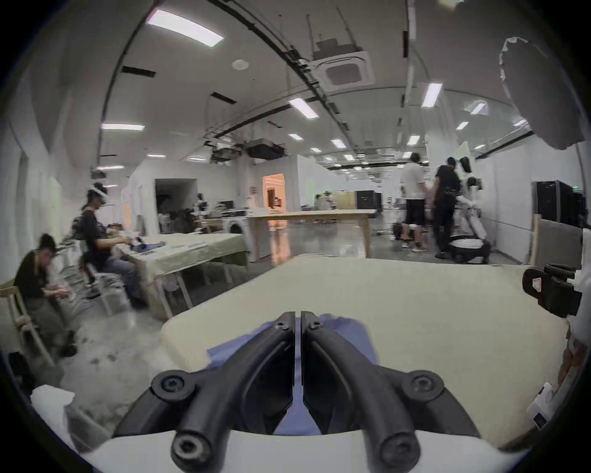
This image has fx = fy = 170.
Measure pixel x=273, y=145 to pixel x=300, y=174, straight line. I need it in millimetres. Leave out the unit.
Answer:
1666
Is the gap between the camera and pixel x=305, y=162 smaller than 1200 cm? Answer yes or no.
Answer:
yes
